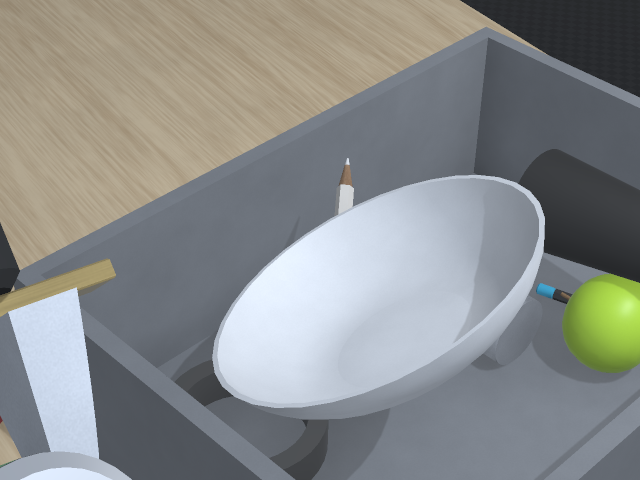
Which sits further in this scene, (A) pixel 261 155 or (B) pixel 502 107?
(B) pixel 502 107

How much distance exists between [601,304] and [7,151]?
0.48 metres

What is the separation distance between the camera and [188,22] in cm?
115.3

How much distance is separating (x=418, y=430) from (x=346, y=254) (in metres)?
0.12

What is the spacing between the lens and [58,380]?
339 millimetres

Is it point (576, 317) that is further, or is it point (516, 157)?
point (516, 157)

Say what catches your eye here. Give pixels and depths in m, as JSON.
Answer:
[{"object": "bowl", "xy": [383, 299], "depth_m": 0.717}]

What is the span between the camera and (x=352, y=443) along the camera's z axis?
75.0cm

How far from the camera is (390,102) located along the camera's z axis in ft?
2.78

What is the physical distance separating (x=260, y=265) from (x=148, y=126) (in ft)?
0.79

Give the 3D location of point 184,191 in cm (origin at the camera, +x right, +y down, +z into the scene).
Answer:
(-8.0, -2.9, 74.8)

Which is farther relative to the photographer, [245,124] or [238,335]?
[245,124]

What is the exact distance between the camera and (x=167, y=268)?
760mm

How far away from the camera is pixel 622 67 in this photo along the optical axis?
2.78 m

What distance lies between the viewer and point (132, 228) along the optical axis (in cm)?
72.2

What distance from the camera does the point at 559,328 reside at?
83.1 cm

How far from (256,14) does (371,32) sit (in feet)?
0.36

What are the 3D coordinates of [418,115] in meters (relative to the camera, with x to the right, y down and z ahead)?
(0.068, -0.086, 0.878)
